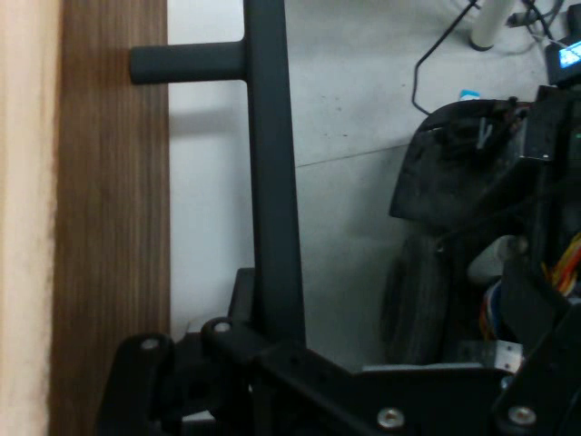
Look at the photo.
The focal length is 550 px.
**Question:** Compute the depth difference, the spot at (x=456, y=24) minus the spot at (x=346, y=329).
**Answer:** 129 mm.

**Question:** I need to know if the spot at (x=361, y=215) is closer than 2000 mm to the camera. Reply YES or NO.
**Answer:** YES.

**Question:** What's the 3D distance the spot at (x=410, y=82) to the spot at (x=376, y=253)?
**Answer:** 289 mm.

**Question:** How much distance lies between the spot at (x=456, y=24) and the spot at (x=509, y=36), point to point?
**Answer:** 89 mm.

